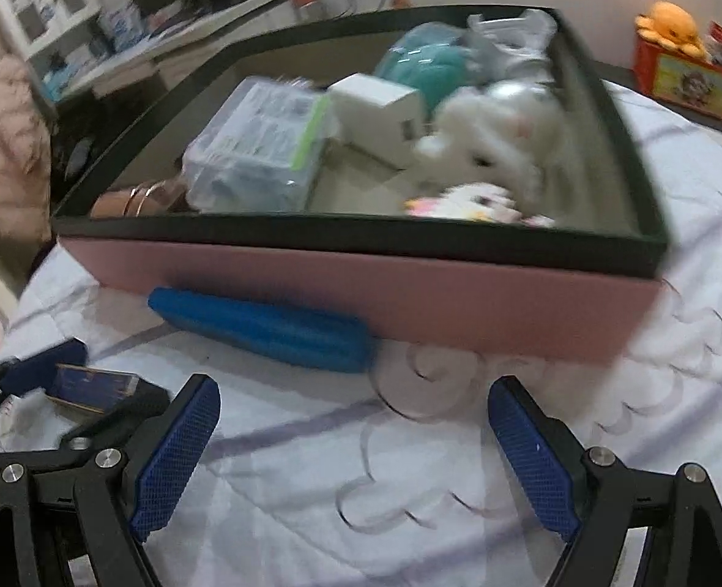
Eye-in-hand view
How far do you reckon the spot at [127, 428] is from the spot at [287, 70] in cm? Reply in plain English.
=> The distance is about 29.8 centimeters.
What's the distance from my viewpoint to the spot at [286, 277] in cm? Reply in plain English.
=> I'd estimate 12.0 centimeters.
How much farther from the viewer is the spot at [256, 261] than the spot at [547, 418] in cm? Reply in plain English.
=> About 3.3 centimeters further away.
Any idea how far the spot at [547, 418] is from the spot at [484, 436] in cm? Reply in plain English.
=> I'd say 2.8 centimeters.
Compute the depth of the spot at [484, 436] in camera coordinates. (in cm) Reply in plain English.
=> The depth is 10.8 centimeters.
